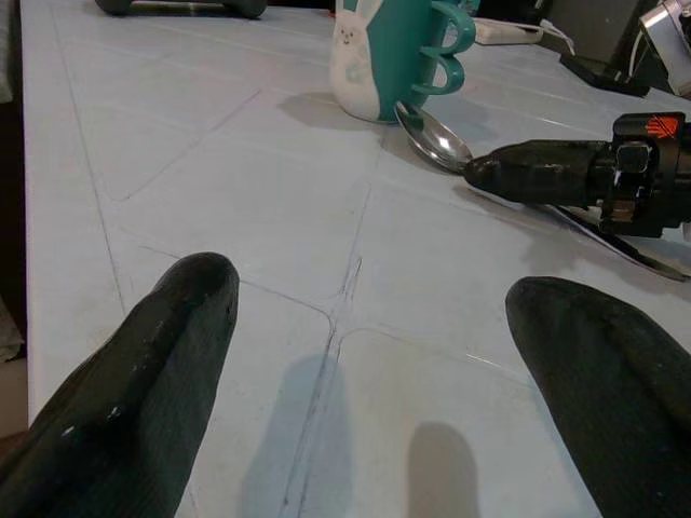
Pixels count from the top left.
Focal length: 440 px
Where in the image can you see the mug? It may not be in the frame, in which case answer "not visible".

(377,54)

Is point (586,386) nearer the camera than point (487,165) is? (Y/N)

Y

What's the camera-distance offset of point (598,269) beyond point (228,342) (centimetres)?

11.4 centimetres

